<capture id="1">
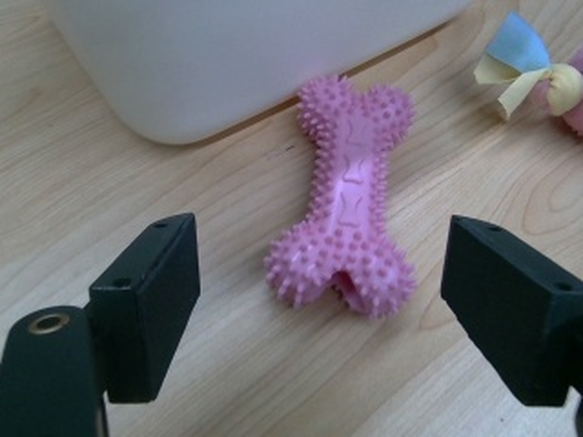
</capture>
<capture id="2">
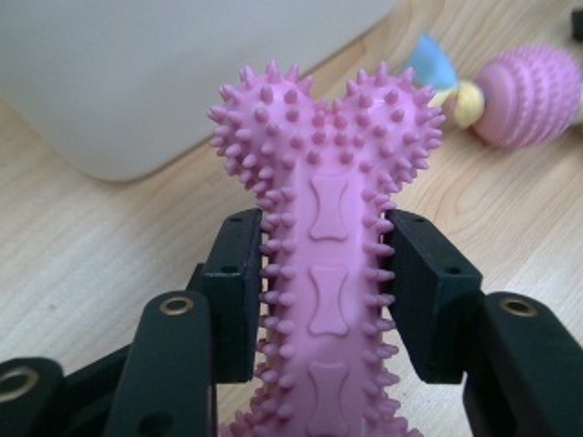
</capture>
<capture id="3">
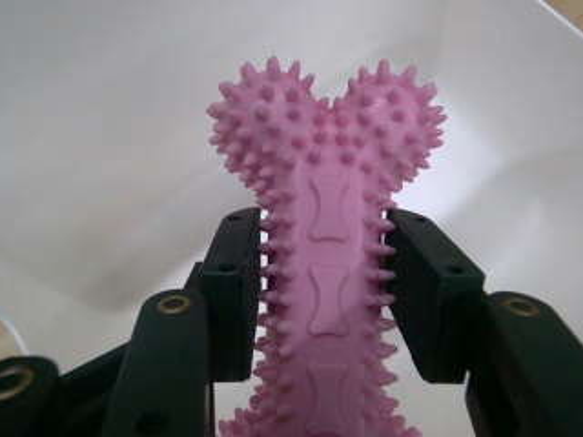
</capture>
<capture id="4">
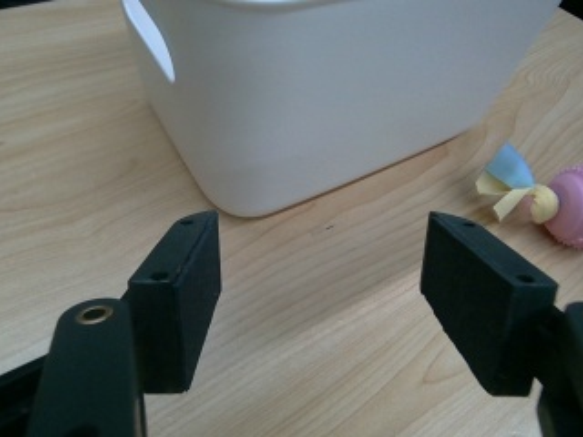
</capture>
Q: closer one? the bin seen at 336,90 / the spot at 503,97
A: bin seen at 336,90
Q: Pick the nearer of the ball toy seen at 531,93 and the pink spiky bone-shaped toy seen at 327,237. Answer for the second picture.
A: pink spiky bone-shaped toy
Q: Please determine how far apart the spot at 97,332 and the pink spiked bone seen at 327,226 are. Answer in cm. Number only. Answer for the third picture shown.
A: 16.1
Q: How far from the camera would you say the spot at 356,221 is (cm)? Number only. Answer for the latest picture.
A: 27.1
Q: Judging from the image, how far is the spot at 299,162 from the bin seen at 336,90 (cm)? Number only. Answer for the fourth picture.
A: 5.0
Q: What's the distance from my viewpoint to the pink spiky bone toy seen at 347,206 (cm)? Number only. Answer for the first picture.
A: 15.9
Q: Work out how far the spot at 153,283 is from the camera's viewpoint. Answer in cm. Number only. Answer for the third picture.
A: 21.6
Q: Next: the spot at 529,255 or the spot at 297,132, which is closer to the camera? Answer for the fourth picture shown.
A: spot at 297,132
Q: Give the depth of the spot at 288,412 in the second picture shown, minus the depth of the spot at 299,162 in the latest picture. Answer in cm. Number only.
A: -15.5
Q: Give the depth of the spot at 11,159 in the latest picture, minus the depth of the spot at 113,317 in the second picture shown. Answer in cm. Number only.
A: 6.8
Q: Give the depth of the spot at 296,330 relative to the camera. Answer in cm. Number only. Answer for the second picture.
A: 7.3
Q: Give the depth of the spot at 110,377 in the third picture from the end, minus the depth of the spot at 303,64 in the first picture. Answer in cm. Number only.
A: -13.2
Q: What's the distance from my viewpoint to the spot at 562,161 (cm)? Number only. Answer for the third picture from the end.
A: 25.5
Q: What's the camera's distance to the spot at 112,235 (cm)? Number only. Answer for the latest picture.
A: 24.1
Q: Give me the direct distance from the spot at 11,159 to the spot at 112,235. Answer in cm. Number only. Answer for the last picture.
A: 9.8
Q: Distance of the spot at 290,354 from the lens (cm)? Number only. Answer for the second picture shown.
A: 7.0
